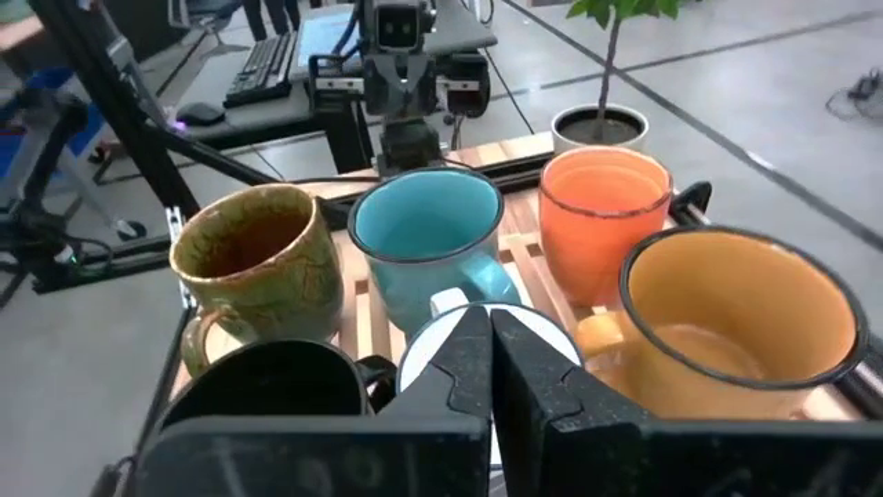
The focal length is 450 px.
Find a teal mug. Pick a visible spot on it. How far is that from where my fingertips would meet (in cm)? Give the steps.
Where the fingertips would meet: pixel (489, 327), depth ≈ 10.9 cm
Teal mug: pixel (424, 220), depth ≈ 36.1 cm
Ahead = object depth - fingertip depth = 36.1 - 10.9 = 25.2 cm
Right of the fingertips ≈ -2.8 cm
Down from the fingertips ≈ -4.3 cm
Total distance = √(ahead² + right² + down²) = √(25.2² + (-2.8)² + (-4.3)²) = 25.7 cm
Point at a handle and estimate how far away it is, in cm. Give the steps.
Location: (489, 278)
Edge pixels: (477, 291), (506, 272)
Span in the image = √((506 - 477)² + (291 - 272)²) = 35 px
True span ≈ 2.3 cm
Distance from the camera = focal length × true span / span in the image = 450 × 2.3 / 35 = 29.6 cm
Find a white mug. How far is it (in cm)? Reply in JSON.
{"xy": [449, 303], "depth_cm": 24.5}
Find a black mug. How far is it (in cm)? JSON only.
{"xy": [283, 377], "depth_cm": 27.3}
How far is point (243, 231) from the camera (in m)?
0.341
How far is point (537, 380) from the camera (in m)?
0.069
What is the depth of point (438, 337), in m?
0.222
